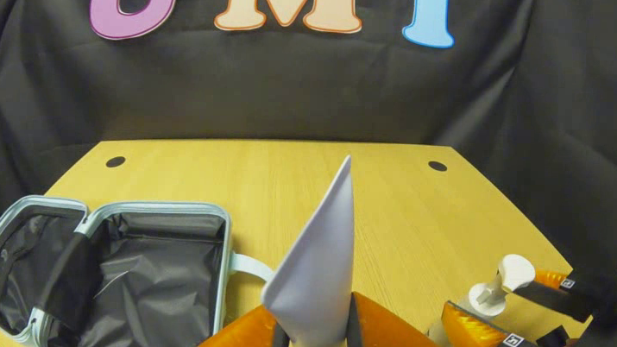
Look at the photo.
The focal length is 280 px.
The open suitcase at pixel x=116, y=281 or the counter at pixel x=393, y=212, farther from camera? The counter.
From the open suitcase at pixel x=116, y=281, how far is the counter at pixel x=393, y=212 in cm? Approx. 47.0 centimeters.
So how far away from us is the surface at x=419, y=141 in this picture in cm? Approx. 79.0 centimeters.
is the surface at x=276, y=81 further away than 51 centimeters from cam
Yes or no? Yes.
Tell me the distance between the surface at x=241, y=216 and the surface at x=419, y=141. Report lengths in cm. Approx. 59.9 centimeters.
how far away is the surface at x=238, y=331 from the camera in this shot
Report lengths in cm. Approx. 9.4 centimeters.
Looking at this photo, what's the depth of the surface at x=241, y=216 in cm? Approx. 45.0 centimeters.
